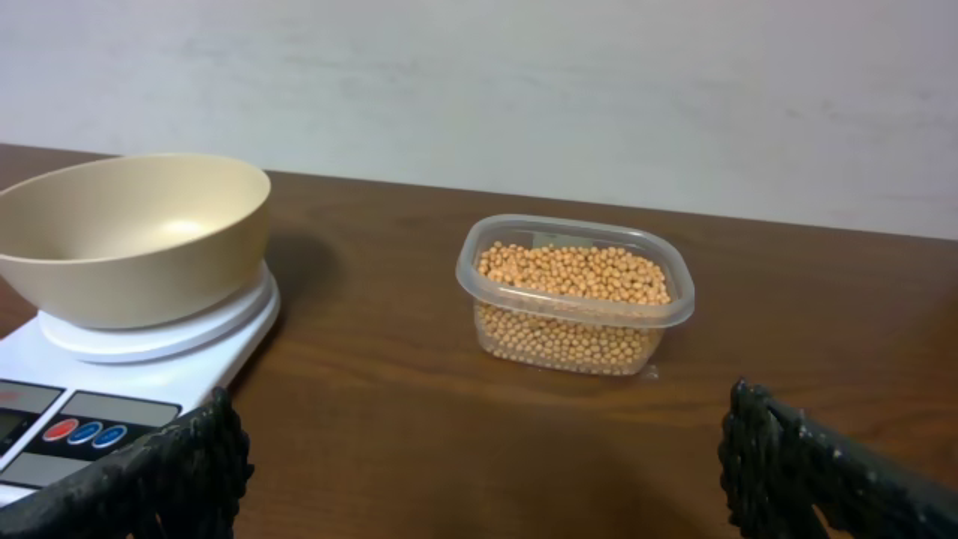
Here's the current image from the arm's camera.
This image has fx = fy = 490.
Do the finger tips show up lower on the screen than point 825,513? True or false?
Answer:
False.
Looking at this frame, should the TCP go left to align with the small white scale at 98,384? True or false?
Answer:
True.
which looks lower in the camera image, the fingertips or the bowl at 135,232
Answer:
The fingertips.
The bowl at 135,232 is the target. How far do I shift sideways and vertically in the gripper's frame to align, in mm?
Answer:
left by 271, then down by 63
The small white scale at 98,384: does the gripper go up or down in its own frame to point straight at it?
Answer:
down
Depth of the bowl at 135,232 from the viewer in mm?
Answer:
383
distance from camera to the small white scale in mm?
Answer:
293
